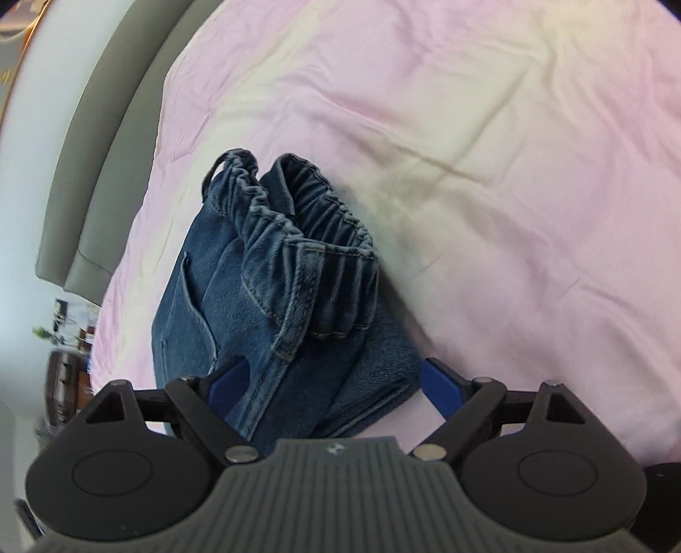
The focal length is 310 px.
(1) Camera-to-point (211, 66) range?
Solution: 23.5 inches
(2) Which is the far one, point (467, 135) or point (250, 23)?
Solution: point (250, 23)
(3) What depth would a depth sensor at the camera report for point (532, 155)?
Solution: 5.3 inches
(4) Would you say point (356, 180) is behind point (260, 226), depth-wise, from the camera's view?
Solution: yes
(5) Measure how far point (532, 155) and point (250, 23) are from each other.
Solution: 28.7 inches
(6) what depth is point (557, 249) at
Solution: 4.7 inches
